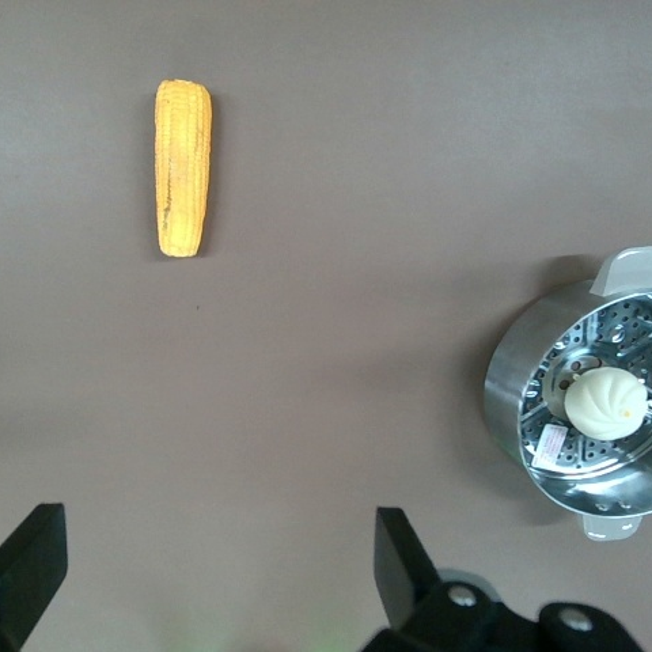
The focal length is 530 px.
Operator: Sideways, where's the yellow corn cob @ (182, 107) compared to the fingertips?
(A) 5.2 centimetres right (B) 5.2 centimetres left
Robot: (B) 5.2 centimetres left
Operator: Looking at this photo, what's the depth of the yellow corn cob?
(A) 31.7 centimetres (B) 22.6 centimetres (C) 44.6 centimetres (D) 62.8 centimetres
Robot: (C) 44.6 centimetres
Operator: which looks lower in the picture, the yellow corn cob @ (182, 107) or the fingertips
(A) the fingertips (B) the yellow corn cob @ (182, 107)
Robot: (A) the fingertips
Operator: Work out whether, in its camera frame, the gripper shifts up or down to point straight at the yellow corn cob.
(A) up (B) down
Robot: (A) up
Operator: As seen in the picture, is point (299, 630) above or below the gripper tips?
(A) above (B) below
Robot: (B) below
